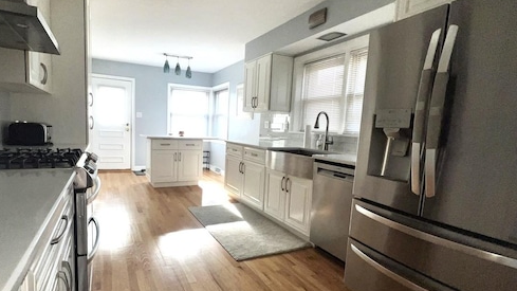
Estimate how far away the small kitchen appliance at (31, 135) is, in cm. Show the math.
Edges: (5, 133), (51, 133)
Physical size ~ 36.4 cm
Size in the image = 51 - 5 = 46 px
Focal length ~ 280 px
Depth = focal length * physical size / size in the image = 280 * 36.4 / 46 = 221.6 cm
